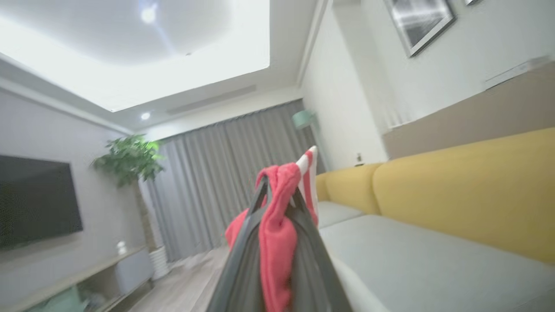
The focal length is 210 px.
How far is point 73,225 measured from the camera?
1919mm

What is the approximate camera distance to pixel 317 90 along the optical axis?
2.975 meters

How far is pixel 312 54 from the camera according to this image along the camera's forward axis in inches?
108.54

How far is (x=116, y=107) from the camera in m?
2.806

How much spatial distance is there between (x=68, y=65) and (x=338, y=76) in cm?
268.0

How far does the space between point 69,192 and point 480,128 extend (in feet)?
10.525

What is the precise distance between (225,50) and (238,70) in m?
0.437

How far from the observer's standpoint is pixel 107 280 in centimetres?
196.3

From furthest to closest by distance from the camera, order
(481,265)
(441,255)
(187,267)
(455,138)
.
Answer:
(187,267) → (455,138) → (441,255) → (481,265)

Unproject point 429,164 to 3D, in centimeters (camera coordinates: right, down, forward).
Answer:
(73.8, -0.4, 101.3)

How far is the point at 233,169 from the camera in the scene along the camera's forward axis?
12.057 ft

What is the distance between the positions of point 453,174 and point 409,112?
3.571 feet

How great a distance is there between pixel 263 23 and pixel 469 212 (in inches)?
92.35

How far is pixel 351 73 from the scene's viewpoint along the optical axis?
77.06 inches

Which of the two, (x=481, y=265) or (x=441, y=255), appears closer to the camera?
(x=481, y=265)

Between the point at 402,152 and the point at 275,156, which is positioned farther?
the point at 275,156

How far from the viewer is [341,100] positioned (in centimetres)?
232.9

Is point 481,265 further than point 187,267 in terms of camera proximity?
No

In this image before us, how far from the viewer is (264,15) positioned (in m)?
2.079

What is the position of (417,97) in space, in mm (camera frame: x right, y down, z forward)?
(1099, -535, 1636)

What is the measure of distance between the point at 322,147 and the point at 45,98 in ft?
11.377

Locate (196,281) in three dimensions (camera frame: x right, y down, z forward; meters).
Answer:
(-0.862, 1.249, 2.231)

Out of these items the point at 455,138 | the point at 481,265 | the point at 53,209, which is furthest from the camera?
the point at 53,209
